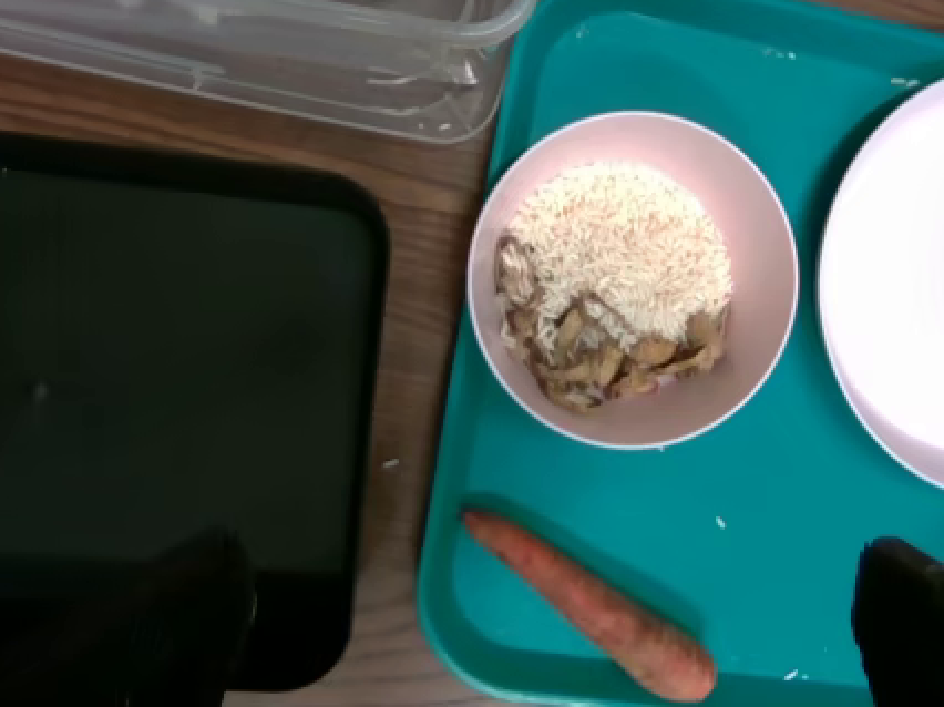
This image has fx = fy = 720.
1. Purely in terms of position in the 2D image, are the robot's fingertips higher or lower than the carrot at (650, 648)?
higher
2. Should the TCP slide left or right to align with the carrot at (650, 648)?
right
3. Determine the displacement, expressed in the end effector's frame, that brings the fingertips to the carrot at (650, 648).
right: 38 mm, then down: 175 mm, then forward: 127 mm
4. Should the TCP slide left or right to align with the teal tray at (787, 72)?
right
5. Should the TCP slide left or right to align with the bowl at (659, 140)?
right
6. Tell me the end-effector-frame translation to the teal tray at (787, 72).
right: 99 mm, then up: 28 mm, then forward: 252 mm
